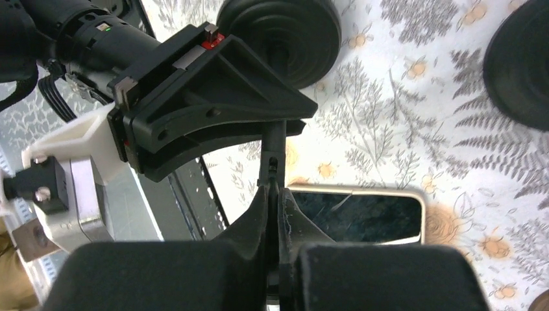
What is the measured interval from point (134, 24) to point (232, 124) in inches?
11.03

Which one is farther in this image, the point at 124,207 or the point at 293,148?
the point at 124,207

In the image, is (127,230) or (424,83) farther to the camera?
(127,230)

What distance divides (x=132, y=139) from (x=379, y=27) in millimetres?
235

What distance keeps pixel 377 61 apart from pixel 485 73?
0.09 meters

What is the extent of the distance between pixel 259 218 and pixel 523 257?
11.28 inches

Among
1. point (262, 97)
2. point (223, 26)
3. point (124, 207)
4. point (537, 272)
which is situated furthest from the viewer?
point (124, 207)

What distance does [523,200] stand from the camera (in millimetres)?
242

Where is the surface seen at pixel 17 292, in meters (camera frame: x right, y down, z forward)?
(-0.692, 0.369, 0.752)

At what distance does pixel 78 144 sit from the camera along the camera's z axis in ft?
0.45

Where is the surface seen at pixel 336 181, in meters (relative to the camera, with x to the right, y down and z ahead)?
(0.068, 0.029, 0.307)

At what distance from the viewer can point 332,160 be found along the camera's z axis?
30.4cm

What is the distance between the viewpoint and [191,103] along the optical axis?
16.2 centimetres

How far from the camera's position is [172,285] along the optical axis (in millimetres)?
31

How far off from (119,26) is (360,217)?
0.27m

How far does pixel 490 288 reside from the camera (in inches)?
10.44

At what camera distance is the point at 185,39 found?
0.575 ft

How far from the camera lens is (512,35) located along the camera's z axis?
216mm

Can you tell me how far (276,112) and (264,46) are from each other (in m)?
0.08

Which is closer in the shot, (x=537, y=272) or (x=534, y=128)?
(x=534, y=128)

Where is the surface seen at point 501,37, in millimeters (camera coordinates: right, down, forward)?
(181, -94, 220)

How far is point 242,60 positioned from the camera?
0.640 ft

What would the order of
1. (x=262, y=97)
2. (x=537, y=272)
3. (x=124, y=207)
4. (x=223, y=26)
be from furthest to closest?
(x=124, y=207)
(x=537, y=272)
(x=223, y=26)
(x=262, y=97)
